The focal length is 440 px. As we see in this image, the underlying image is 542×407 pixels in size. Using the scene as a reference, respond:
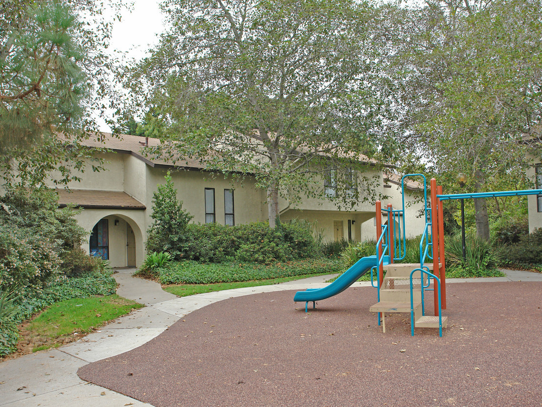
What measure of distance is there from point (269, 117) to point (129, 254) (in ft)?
30.4

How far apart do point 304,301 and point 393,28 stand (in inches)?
537

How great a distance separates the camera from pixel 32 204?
12990 mm

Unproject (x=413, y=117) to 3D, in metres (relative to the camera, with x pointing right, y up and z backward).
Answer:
(5.85, 3.50, -17.93)

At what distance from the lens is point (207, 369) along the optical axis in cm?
562

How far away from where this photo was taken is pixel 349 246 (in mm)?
17477

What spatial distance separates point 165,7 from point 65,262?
37.3 feet

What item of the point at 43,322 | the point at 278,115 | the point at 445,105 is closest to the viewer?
the point at 43,322

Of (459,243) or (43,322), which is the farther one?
(459,243)

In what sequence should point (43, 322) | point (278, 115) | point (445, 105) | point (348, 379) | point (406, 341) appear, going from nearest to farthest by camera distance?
point (348, 379) → point (406, 341) → point (43, 322) → point (445, 105) → point (278, 115)

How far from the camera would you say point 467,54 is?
14363 millimetres

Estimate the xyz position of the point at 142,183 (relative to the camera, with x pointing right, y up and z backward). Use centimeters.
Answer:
(-557, 85, -1912)

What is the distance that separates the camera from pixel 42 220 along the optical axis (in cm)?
1291

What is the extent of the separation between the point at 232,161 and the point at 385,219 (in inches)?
603

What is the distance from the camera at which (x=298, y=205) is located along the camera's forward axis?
22047 mm

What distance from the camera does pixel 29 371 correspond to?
19.2 feet

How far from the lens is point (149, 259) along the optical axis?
15713mm

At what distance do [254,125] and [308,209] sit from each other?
694 cm

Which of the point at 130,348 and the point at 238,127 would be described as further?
the point at 238,127

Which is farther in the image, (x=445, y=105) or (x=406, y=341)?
(x=445, y=105)

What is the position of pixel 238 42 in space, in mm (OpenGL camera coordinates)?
(-1327, 6583, -18050)

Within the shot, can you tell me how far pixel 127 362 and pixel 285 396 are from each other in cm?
257

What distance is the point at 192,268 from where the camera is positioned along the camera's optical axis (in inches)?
610
